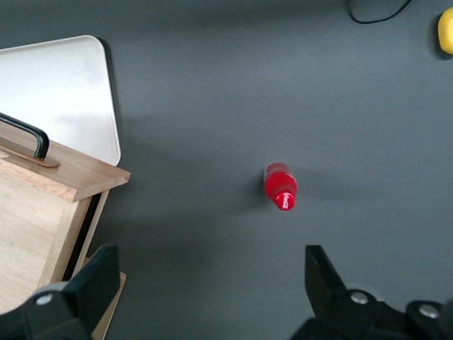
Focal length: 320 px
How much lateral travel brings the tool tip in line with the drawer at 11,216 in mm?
Looks like 298 millimeters left.
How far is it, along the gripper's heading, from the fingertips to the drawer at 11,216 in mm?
276 millimeters more.
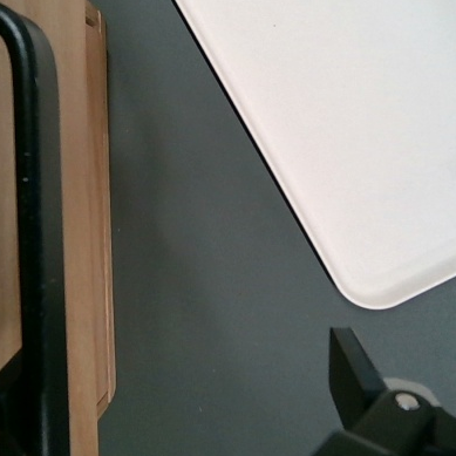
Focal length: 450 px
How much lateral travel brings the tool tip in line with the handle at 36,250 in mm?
Looks like 36 millimeters left.
